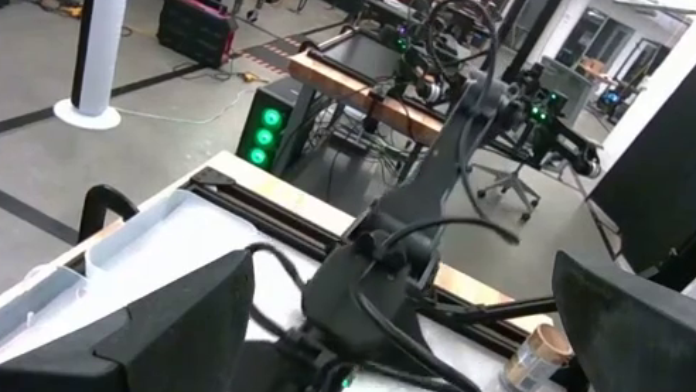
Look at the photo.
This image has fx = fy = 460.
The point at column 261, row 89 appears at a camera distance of 225.4 centimeters.
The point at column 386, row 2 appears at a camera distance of 290.6 centimeters.
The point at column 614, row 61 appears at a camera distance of 447.4 centimeters.
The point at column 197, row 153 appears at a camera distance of 242.3 centimeters.
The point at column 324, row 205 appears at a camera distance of 91.6 centimeters.
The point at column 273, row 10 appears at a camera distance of 540.0 centimeters.
